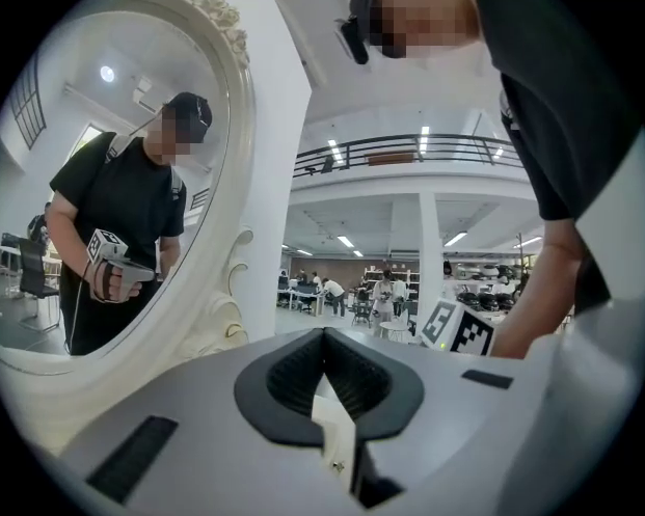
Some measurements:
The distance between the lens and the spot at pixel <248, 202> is 32.0 centimeters.
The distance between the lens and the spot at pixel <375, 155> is 259.9 centimeters.
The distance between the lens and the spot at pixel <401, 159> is 238.4 centimeters.
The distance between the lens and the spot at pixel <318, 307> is 480.1 centimeters.
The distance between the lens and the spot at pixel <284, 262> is 565.5 centimeters.
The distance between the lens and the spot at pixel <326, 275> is 528.5 centimeters.
